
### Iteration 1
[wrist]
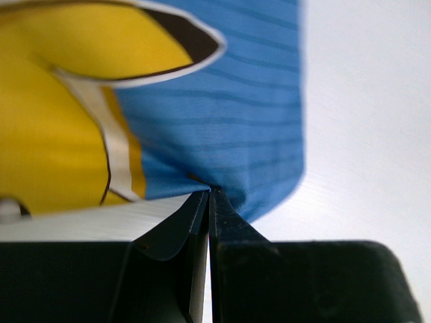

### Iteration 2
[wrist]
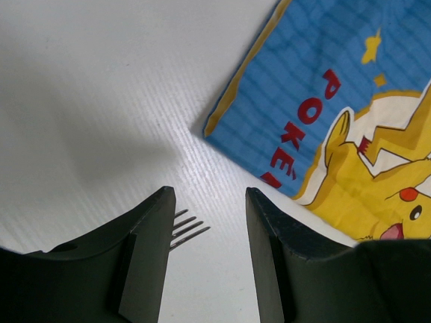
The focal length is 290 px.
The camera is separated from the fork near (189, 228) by 19.2 cm.
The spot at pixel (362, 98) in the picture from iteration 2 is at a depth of 22.6 cm.
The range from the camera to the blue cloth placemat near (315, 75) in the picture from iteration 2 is 19.8 cm.
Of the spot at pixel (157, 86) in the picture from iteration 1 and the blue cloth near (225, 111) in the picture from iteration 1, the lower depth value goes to the spot at pixel (157, 86) in the picture from iteration 1.
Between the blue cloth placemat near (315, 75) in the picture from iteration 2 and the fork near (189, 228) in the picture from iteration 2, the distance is 13.4 cm.
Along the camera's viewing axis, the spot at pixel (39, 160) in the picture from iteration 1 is 13.2 cm out.
